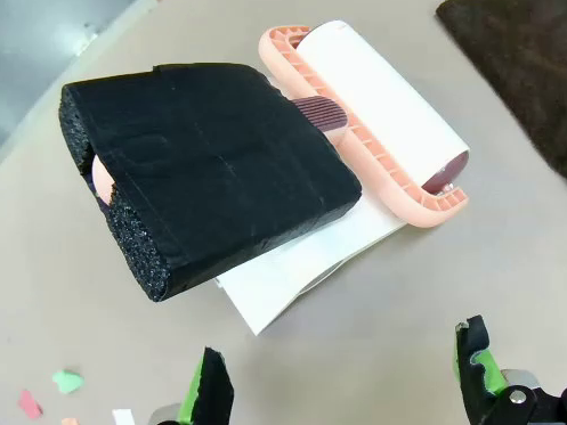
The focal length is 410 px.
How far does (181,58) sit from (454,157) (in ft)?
0.677

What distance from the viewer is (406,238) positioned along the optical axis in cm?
23.2

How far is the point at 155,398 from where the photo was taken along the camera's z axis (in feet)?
0.820

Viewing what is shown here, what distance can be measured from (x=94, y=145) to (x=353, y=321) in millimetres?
177

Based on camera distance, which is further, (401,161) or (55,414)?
(55,414)

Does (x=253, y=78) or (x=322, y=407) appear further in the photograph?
(x=322, y=407)

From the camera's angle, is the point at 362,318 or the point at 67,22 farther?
the point at 67,22

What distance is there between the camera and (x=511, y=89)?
227mm

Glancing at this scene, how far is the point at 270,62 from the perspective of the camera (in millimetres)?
198

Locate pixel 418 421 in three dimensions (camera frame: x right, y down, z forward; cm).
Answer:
(7.8, 12.3, 21.3)

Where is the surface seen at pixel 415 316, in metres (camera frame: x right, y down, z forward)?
(0.075, 0.060, 0.224)

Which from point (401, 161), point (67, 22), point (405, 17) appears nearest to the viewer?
point (401, 161)

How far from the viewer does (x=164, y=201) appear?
0.103 meters

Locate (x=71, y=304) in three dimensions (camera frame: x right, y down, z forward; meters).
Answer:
(-0.158, 0.069, 0.275)

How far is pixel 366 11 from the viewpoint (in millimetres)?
260

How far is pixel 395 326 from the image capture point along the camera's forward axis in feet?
0.739

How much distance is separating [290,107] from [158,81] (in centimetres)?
5.1

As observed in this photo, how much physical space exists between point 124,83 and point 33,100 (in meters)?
1.336

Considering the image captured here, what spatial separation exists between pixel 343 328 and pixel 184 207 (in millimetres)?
157

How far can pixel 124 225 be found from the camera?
0.329 ft

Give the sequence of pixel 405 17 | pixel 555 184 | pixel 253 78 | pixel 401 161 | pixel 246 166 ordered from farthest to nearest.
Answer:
pixel 405 17, pixel 555 184, pixel 401 161, pixel 253 78, pixel 246 166

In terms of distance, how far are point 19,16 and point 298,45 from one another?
1099 millimetres

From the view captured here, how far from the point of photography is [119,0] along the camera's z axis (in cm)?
106.9
